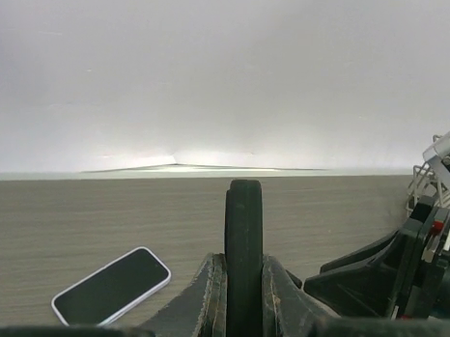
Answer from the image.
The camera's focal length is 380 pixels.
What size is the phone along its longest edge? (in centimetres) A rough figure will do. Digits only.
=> 15
